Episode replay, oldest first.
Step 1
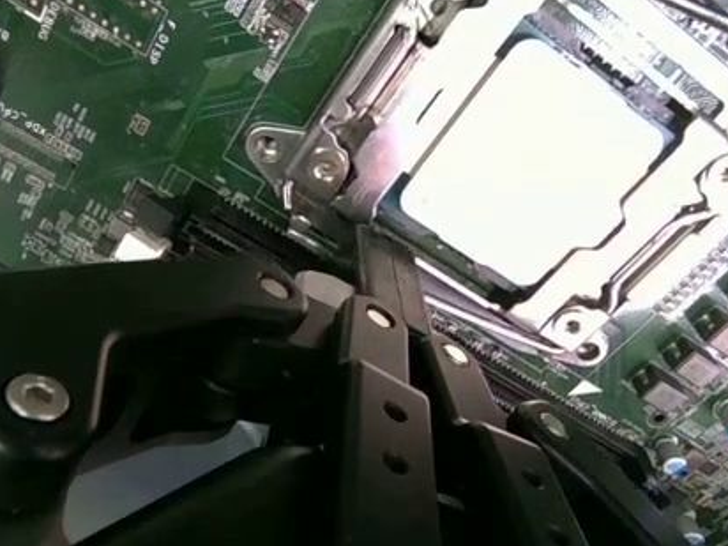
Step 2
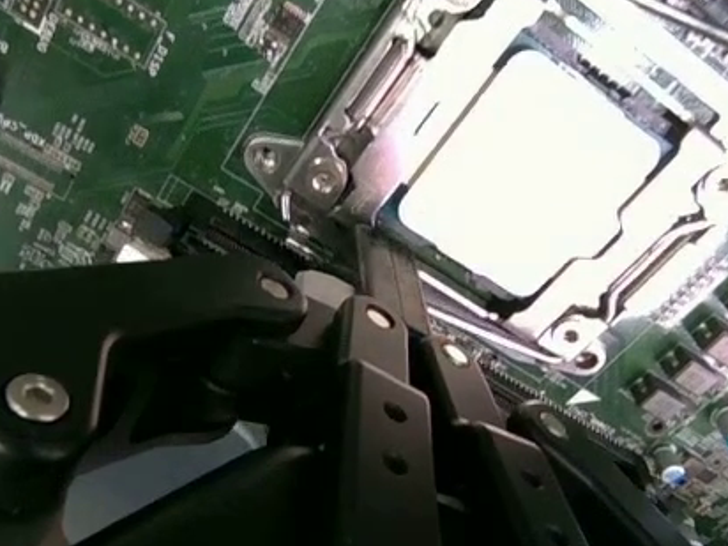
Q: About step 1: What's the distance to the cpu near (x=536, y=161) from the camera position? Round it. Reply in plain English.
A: The cpu near (x=536, y=161) appears at a camera distance of 15 centimetres.
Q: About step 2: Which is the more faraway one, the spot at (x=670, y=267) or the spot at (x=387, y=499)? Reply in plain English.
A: As for the spot at (x=670, y=267) and the spot at (x=387, y=499), the farther away is the spot at (x=670, y=267).
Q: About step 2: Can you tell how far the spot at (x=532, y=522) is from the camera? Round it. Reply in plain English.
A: The z-distance from the camera to the spot at (x=532, y=522) is 8 centimetres.
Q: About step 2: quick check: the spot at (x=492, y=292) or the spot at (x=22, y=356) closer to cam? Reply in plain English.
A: In the comparison between the spot at (x=492, y=292) and the spot at (x=22, y=356), the closer to the camera is the spot at (x=22, y=356).
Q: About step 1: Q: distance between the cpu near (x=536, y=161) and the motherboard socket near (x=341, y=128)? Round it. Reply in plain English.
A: A straight line from the cpu near (x=536, y=161) to the motherboard socket near (x=341, y=128) would be 4 centimetres long.
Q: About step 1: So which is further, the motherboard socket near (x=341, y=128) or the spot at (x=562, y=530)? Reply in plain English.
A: Between the motherboard socket near (x=341, y=128) and the spot at (x=562, y=530), the more distant from the lens is the motherboard socket near (x=341, y=128).
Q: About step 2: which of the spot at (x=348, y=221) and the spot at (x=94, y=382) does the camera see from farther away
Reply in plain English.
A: Between the spot at (x=348, y=221) and the spot at (x=94, y=382), the more distant from the lens is the spot at (x=348, y=221).
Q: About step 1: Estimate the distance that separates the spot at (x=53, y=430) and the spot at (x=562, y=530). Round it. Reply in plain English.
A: The distance separating the spot at (x=53, y=430) and the spot at (x=562, y=530) is roughly 6 centimetres.
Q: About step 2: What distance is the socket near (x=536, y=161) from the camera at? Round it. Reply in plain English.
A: The socket near (x=536, y=161) sits 15 centimetres from the camera.
